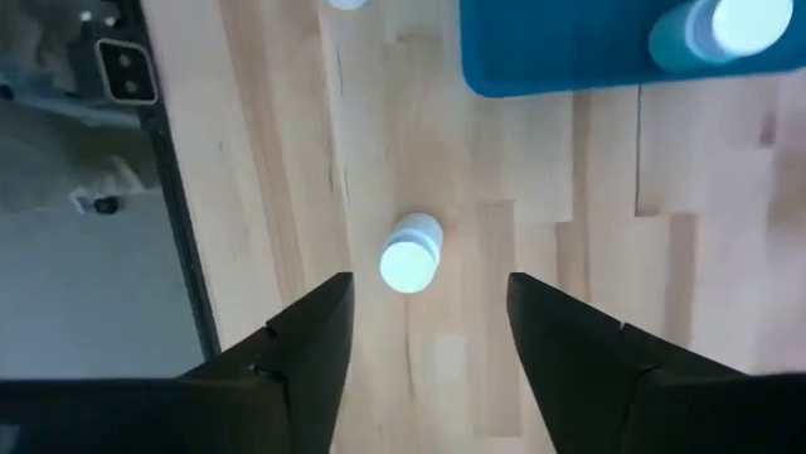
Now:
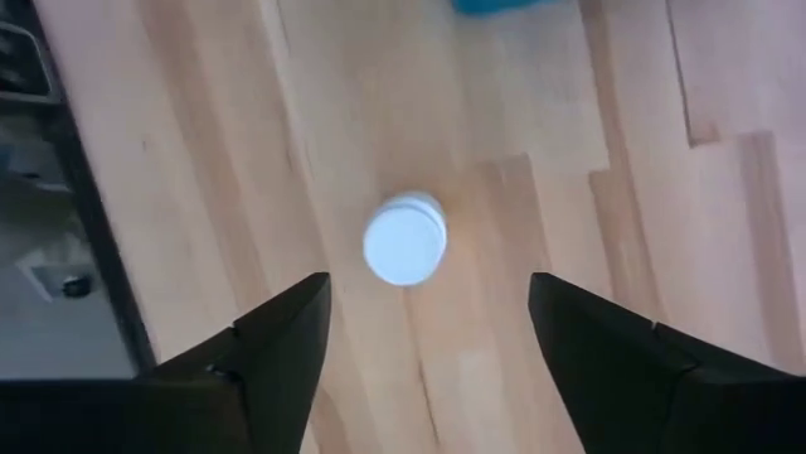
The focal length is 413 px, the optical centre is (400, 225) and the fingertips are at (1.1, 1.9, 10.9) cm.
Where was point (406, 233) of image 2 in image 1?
[411, 258]
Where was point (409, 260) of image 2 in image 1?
[411, 276]
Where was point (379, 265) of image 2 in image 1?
[389, 278]
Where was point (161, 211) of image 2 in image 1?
[228, 202]
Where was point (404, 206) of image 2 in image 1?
[412, 238]
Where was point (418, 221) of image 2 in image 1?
[420, 251]
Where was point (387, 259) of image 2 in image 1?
[395, 274]
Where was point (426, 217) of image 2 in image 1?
[425, 249]
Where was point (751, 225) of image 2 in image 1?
[669, 279]
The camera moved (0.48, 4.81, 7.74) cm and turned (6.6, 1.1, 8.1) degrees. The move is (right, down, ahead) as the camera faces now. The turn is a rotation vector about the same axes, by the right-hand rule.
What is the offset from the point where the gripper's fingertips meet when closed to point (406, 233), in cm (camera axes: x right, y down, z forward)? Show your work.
In image 1: (411, 258)
Lens distortion: small
Corrected for the turn = (411, 258) rotated by (-6.6, -1.1, -8.1) degrees = (411, 305)
Shift in y = 305 - 233 = 72 px
Pixels from centre = 305 - 225 = 80 px
Depth = (focal length * move down - pixels from centre * move ahead) / shift = (413 * 4.81 - 80 * 7.74) / 72 = (1986.53 - 619.2) / 72 = 1367.33 / 72 = 19.0 cm
Right of the camera = (x - centre x) * depth / focal length = (406 - 400) * 19.0 / 413 = 0.3 cm
Down from the camera = (y - centre y) * depth / focal length = (233 - 225) * 19.0 / 413 = 0.4 cm
Offset = (right, down, depth) - fingertips = (0.3, 0.4, 19.0) - (1.1, 1.9, 10.9) = (-0.8, -1.5, 8.1) cm
Would closing now pinch that exact spot? no
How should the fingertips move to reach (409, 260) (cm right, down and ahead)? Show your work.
In image 1: (411, 276)
Lens distortion: small
Corrected for the turn = (411, 276) rotated by (-6.6, -1.1, -8.1) degrees = (414, 323)
Shift in y = 323 - 260 = 63 px
Pixels from centre = 323 - 225 = 98 px
Depth = (focal length * move down - pixels from centre * move ahead) / shift = (413 * 4.81 - 98 * 7.74) / 63 = (1986.53 - 758.52) / 63 = 1228.01 / 63 = 19.5 cm
Right of the camera = (x - centre x) * depth / focal length = (409 - 400) * 19.5 / 413 = 0.4 cm
Down from the camera = (y - centre y) * depth / focal length = (260 - 225) * 19.5 / 413 = 1.7 cm
Offset = (right, down, depth) - fingertips = (0.4, 1.7, 19.5) - (1.1, 1.9, 10.9) = (-0.7, -0.2, 8.6) cm
Would closing now pinch that exact spot? no
